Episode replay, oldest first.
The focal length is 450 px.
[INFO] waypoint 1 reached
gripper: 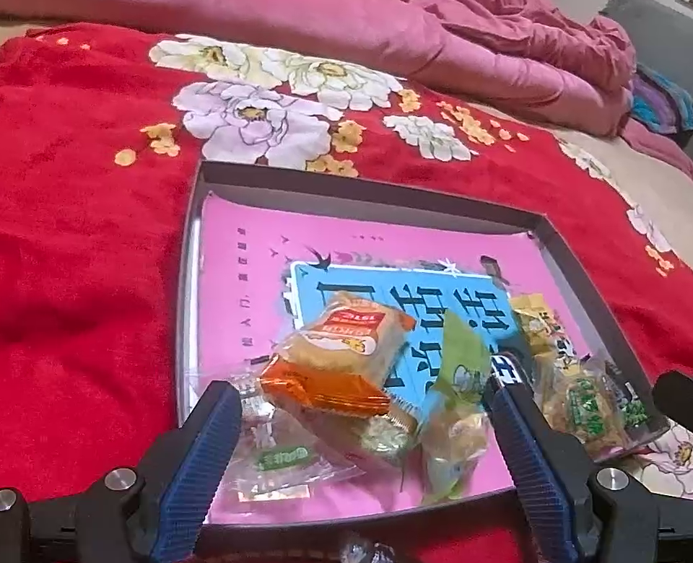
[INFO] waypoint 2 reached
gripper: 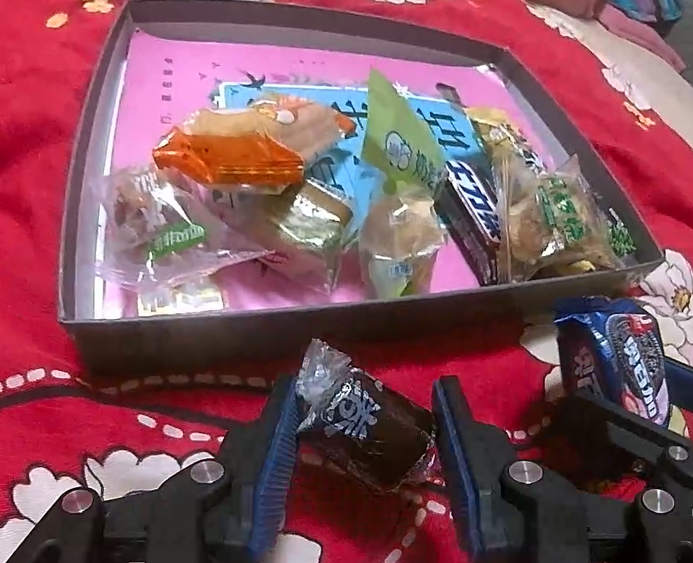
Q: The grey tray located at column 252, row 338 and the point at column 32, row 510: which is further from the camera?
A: The grey tray located at column 252, row 338
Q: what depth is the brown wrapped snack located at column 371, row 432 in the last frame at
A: 10.4 cm
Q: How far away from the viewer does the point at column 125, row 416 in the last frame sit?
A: 12.3 cm
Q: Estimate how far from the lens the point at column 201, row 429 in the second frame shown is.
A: 13.2 cm
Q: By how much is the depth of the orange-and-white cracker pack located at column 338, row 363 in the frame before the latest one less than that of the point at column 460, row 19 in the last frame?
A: 19.5 cm
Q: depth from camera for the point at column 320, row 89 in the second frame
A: 25.6 cm
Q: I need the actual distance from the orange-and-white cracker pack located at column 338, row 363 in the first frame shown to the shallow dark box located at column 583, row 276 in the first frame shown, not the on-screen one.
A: 25.9 cm
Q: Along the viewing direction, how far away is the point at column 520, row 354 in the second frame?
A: 19.0 cm
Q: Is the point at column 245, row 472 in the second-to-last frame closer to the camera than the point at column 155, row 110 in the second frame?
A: Yes
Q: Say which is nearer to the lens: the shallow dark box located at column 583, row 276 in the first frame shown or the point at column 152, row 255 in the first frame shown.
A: The point at column 152, row 255 in the first frame shown
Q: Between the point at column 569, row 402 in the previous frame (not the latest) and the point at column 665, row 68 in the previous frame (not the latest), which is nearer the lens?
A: The point at column 569, row 402 in the previous frame (not the latest)
